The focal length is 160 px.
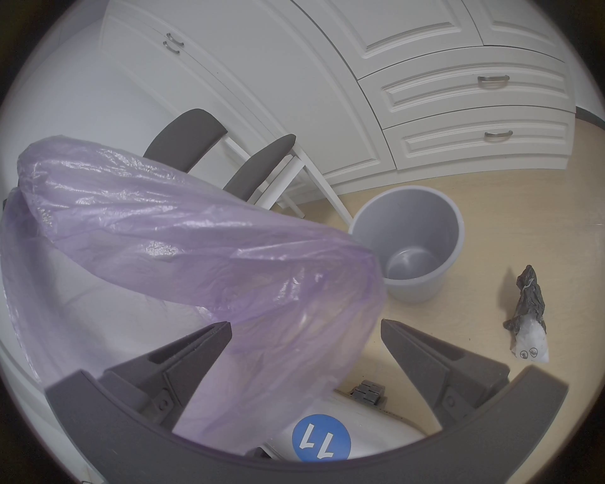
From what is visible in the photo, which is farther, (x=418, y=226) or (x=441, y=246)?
(x=418, y=226)

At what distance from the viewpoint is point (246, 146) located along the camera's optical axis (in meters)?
0.713

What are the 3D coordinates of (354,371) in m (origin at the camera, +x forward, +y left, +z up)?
(0.381, -0.147, -0.366)

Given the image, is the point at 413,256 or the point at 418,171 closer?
the point at 413,256

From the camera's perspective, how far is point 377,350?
378 mm

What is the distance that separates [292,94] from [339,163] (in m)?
0.329

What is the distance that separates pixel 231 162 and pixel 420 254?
100.7cm

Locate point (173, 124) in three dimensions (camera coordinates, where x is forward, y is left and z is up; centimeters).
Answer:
(45.3, 51.9, 47.2)

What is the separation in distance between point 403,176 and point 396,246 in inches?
13.51

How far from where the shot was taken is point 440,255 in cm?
35.8

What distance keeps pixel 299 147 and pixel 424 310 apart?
1.838ft

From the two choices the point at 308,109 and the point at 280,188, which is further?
the point at 308,109

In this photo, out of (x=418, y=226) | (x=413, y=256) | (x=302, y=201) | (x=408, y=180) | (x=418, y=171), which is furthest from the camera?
(x=302, y=201)

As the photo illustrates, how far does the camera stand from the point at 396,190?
1.084 ft

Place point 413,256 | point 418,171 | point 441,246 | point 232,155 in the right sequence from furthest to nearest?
point 232,155 > point 418,171 > point 413,256 > point 441,246

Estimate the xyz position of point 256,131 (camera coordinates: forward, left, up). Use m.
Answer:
(0.619, 0.205, 0.491)

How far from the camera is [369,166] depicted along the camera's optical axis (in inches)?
23.85

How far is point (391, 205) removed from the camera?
361mm

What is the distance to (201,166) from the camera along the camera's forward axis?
2.751ft

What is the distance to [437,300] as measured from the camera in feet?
1.131

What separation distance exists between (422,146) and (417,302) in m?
0.507

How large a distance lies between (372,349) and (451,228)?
1.201ft

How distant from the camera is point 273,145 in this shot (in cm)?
43.1
